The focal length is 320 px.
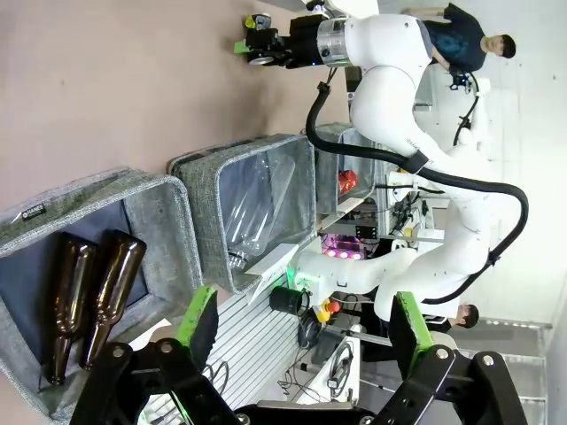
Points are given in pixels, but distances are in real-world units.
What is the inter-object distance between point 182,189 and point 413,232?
2.21m

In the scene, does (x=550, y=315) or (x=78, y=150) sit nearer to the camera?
(x=78, y=150)

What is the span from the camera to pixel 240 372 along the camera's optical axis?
2.880ft

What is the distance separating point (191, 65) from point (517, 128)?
11.160ft

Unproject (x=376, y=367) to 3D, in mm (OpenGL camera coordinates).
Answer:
(859, -1401, -2680)

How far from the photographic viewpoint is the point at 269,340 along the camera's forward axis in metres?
1.00

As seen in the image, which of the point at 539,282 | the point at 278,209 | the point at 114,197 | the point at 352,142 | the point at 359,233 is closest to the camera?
the point at 114,197

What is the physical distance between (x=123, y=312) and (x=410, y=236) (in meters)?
2.11

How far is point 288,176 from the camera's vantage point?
688mm

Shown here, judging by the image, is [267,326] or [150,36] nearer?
[150,36]

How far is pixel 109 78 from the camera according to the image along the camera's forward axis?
372 mm

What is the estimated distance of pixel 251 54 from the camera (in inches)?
23.48

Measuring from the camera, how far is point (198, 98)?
0.51 m

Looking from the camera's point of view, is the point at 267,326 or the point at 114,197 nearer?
the point at 114,197

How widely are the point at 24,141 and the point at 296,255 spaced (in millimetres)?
892

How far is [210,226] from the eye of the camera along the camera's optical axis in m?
0.46

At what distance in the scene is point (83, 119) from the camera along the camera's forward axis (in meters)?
0.35

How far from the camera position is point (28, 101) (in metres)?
0.28

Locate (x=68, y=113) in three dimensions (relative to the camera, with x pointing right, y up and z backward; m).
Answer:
(-0.275, 0.132, -0.332)

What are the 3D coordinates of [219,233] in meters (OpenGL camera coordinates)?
(-0.092, -0.023, -0.454)

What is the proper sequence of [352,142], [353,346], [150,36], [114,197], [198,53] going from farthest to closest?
[353,346], [352,142], [198,53], [150,36], [114,197]

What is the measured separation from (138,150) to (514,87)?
11.607ft

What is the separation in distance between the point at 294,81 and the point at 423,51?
389 millimetres
